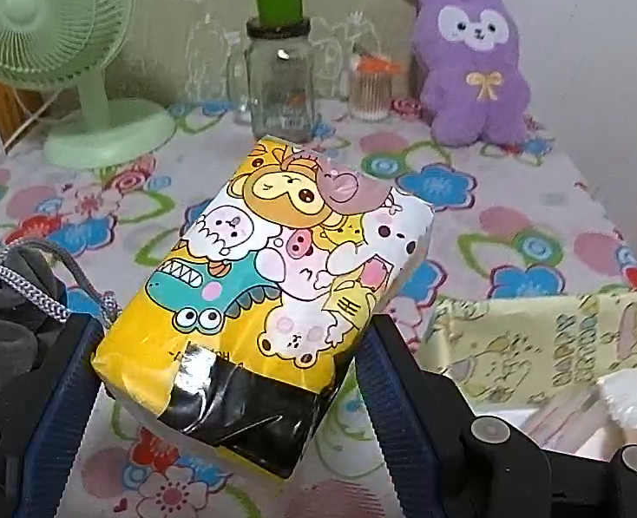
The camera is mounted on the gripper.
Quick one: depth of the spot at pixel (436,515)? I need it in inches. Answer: In camera coordinates, the spot at pixel (436,515) has a depth of 2.9 in.
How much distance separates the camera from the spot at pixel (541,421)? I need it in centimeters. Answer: From the viewpoint of this photo, the spot at pixel (541,421) is 26.5 cm away.
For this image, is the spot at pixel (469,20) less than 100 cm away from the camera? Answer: yes
